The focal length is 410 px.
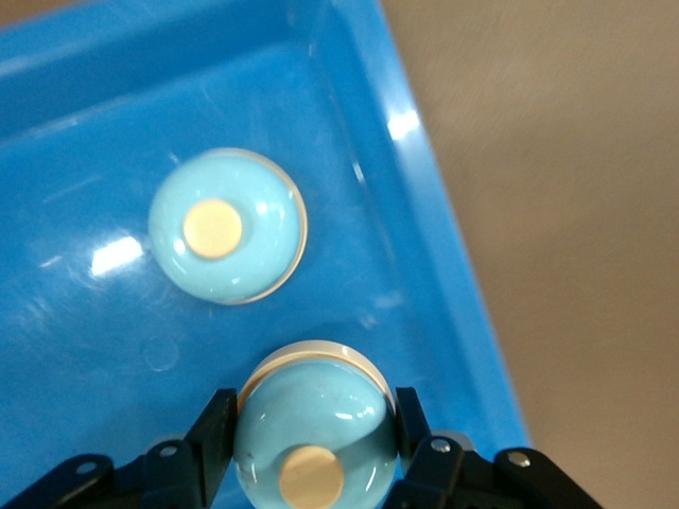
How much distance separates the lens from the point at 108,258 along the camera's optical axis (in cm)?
18.0

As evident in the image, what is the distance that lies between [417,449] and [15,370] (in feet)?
0.59

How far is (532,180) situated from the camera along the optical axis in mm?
193

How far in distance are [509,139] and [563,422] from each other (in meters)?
0.14

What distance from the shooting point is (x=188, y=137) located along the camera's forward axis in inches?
7.01

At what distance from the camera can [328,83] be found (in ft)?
0.59

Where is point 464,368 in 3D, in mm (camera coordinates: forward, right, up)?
(168, 50, -46)

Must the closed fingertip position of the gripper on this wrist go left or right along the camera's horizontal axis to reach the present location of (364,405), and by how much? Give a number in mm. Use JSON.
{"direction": "right", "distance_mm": 18}

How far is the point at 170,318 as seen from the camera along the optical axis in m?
0.18

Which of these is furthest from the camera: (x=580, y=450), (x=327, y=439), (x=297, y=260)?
(x=580, y=450)

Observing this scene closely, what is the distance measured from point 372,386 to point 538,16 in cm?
18.0

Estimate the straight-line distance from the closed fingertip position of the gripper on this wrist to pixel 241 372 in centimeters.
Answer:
4.4

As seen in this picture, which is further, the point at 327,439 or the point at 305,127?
the point at 305,127

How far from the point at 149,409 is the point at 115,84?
14.2 centimetres

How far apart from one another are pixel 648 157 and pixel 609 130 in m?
0.02

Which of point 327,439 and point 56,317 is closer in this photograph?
point 327,439

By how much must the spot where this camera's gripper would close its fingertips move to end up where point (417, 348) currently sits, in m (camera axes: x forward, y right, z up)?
(0.029, 0.046, 0.016)

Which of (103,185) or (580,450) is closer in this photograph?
(103,185)

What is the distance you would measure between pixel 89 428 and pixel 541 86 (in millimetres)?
262

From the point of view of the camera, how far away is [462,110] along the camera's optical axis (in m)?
0.19

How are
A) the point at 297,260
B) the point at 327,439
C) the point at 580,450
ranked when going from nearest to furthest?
the point at 327,439, the point at 297,260, the point at 580,450

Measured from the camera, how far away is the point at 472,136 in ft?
0.62

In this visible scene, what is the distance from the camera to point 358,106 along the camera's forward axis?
17.1 cm

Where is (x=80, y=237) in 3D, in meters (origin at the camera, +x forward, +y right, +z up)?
(0.178, -0.115, 0.008)

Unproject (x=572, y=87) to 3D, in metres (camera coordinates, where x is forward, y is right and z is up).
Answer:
(0.191, 0.108, 0.079)

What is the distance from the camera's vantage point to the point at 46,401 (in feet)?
0.60

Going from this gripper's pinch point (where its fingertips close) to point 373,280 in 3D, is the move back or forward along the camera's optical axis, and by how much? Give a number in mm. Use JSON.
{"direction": "forward", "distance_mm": 26}
